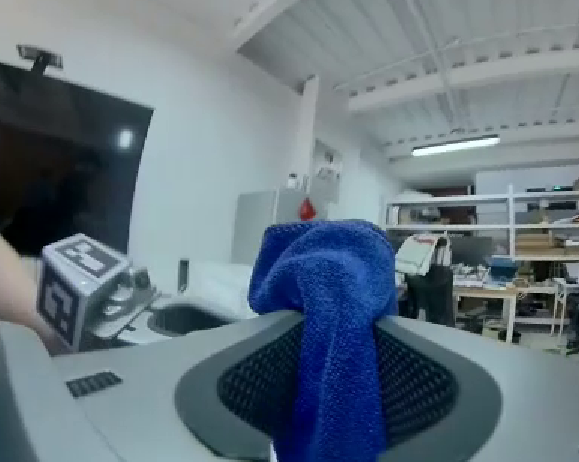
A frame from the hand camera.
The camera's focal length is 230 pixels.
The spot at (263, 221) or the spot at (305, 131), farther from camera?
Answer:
spot at (305, 131)
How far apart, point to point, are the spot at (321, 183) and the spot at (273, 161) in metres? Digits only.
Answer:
0.53
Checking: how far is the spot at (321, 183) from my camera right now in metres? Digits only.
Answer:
2.24
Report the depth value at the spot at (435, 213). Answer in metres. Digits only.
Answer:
3.93
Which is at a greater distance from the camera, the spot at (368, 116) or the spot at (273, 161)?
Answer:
spot at (368, 116)
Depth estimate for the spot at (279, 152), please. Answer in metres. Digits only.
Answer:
2.13
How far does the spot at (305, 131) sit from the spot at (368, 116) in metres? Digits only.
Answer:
1.27
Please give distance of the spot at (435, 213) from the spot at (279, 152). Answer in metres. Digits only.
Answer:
3.55
